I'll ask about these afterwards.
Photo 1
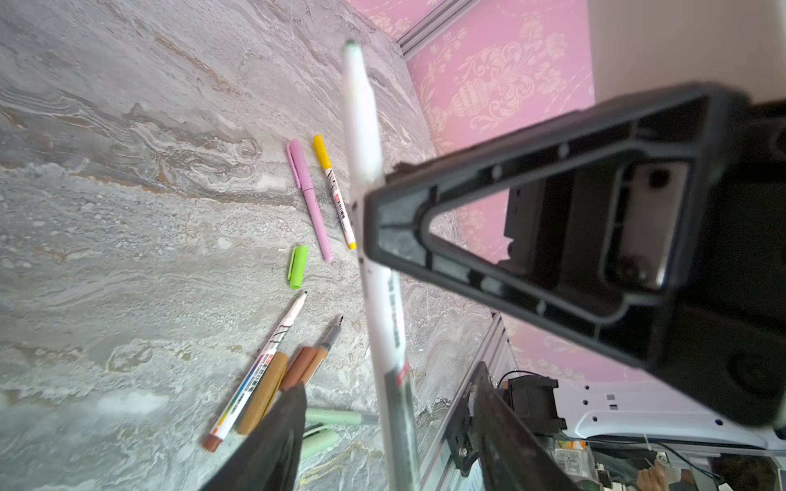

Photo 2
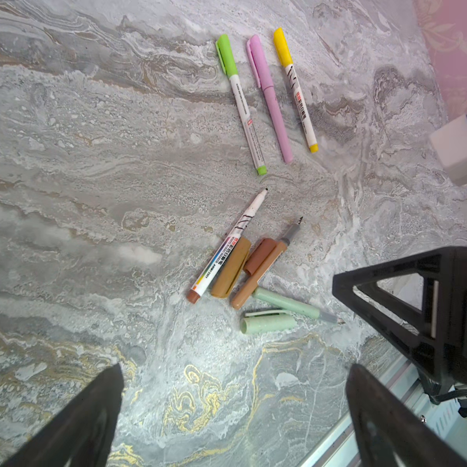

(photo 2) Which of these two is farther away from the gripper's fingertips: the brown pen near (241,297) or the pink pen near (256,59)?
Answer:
pink pen
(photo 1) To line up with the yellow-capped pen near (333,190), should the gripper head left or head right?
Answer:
left
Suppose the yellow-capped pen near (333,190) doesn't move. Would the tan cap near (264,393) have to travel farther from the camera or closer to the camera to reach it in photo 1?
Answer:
farther
